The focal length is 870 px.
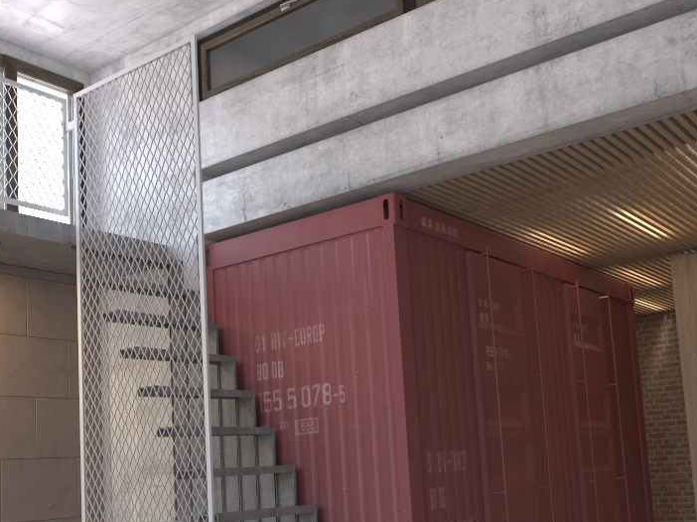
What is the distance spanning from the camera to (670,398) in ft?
40.6

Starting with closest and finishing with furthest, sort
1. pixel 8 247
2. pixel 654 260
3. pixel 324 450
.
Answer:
pixel 324 450 < pixel 8 247 < pixel 654 260

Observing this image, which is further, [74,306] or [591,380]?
[591,380]

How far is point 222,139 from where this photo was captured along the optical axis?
7.25 metres

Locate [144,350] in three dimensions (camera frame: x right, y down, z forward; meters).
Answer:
(-1.44, 0.63, 6.11)

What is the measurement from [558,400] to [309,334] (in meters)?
2.78

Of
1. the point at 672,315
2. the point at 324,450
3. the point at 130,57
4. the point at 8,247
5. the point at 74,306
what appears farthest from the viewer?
the point at 672,315

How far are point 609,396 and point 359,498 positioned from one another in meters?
3.90

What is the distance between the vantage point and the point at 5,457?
675 cm

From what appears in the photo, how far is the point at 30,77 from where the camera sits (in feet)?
26.2

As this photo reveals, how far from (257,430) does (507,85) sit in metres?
2.95

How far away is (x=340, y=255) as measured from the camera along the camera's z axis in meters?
6.47

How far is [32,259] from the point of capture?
23.2ft

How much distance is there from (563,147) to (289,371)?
2562 mm

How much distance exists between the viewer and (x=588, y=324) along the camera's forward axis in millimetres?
8835

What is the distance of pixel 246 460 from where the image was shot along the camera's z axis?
658 centimetres

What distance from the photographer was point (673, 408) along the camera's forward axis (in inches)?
485

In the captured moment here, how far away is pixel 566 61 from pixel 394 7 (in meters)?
1.55

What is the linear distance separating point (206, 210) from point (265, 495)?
239 cm

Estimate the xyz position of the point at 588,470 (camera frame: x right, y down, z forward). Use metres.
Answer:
(2.30, 2.01, 8.17)

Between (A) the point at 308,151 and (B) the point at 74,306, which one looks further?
(B) the point at 74,306

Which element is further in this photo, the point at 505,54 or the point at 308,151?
the point at 308,151

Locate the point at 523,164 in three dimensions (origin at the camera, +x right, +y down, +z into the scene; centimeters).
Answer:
(119, -65, 605)
